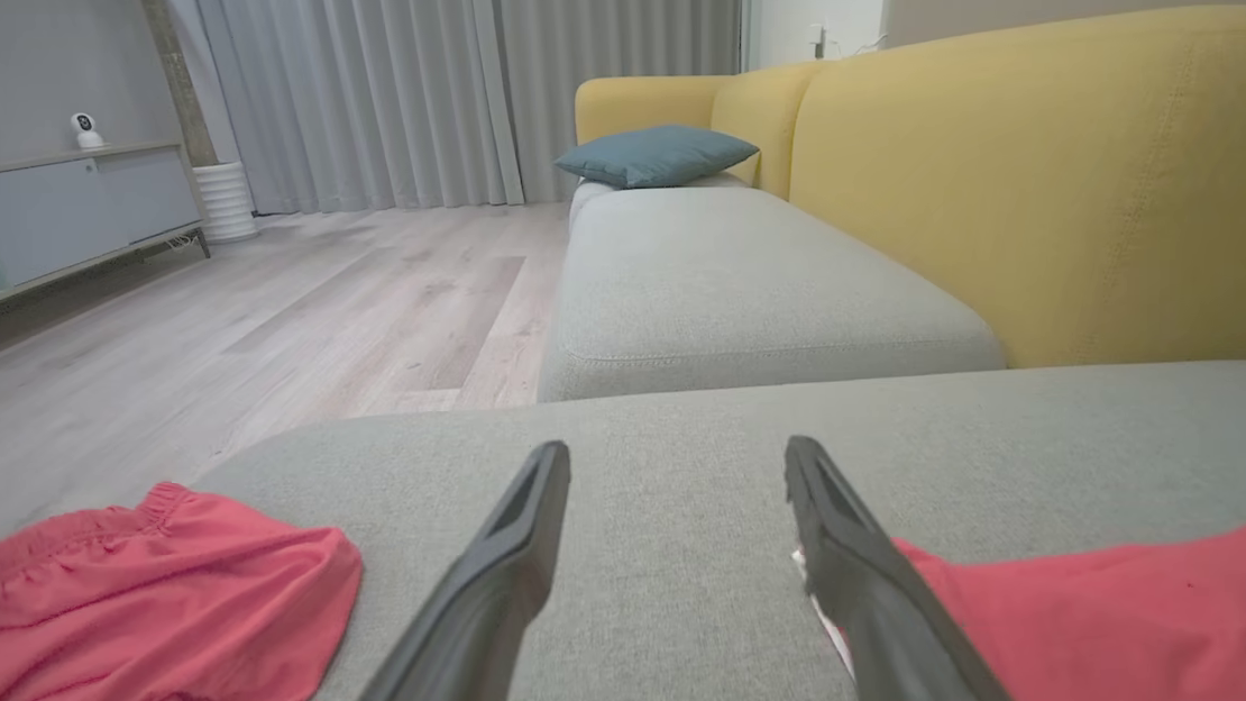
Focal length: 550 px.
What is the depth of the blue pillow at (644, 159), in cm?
173.9
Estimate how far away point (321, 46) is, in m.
3.022
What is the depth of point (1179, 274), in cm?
55.5
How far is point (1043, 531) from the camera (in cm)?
27.7
